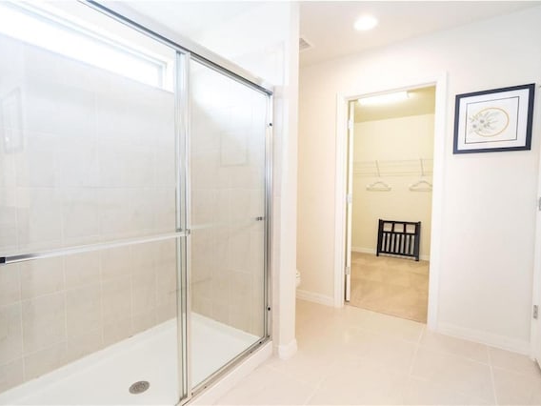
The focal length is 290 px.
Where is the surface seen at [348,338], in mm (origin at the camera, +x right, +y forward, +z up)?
(603, 2297, -1053)

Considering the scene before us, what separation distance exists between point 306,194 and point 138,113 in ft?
5.58

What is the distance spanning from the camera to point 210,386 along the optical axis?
1596 millimetres

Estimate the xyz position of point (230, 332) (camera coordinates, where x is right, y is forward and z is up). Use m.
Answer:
(-0.28, 2.07, -0.91)

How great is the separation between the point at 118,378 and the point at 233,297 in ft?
2.75

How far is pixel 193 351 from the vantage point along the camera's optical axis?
5.41ft

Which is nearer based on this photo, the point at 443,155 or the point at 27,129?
the point at 27,129

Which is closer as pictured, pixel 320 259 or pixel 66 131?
pixel 66 131

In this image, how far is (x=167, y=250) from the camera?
2.21 m

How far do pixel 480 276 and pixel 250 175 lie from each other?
1895 mm

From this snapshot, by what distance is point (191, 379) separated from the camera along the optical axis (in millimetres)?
1550

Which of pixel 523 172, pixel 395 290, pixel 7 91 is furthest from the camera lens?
pixel 395 290

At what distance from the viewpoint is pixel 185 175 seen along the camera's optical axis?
1.50m

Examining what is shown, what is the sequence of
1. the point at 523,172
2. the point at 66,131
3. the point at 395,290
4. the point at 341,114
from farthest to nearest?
the point at 395,290 > the point at 341,114 > the point at 523,172 > the point at 66,131

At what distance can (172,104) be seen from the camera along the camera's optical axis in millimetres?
1647

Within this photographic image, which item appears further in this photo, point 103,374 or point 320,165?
point 320,165

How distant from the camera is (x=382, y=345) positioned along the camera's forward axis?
2.20m

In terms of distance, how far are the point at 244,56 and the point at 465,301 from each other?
2.51 meters

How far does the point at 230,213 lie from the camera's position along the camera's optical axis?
2048 millimetres

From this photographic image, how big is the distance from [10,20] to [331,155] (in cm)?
241

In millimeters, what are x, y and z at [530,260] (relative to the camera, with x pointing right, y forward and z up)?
(1805, 2078, -400)

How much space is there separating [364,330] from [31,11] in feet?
10.2

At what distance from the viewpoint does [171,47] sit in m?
1.41
